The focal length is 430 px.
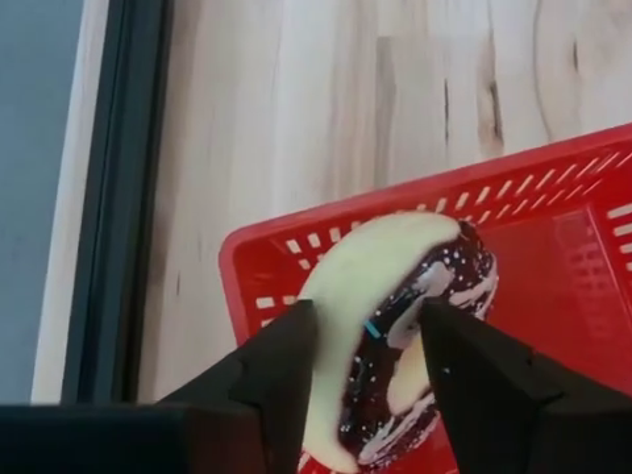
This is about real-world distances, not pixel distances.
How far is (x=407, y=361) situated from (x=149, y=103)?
0.508 ft

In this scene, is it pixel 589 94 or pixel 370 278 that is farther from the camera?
pixel 589 94

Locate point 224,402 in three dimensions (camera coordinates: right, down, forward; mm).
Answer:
(-12, 23, 59)

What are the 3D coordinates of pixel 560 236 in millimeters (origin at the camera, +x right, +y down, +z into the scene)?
(100, 0, 170)

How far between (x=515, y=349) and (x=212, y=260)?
13.5 centimetres

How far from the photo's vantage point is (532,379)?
0.063 m

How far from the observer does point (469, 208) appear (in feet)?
0.483

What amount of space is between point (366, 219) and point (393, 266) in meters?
0.030

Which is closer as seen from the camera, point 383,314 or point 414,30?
point 383,314

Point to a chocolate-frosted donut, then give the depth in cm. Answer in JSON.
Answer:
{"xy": [399, 306], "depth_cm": 10.1}

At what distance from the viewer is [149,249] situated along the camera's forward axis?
0.185m

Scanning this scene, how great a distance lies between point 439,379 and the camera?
9.2 centimetres

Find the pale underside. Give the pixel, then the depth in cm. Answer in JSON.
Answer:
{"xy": [329, 328], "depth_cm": 10.0}

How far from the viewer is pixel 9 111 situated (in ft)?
3.632

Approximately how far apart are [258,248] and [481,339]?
2.89 inches

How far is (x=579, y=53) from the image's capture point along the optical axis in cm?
18.5

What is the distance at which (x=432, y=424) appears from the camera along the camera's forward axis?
0.399ft

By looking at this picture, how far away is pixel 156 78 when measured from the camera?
19.4 centimetres

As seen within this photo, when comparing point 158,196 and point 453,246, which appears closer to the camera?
point 453,246
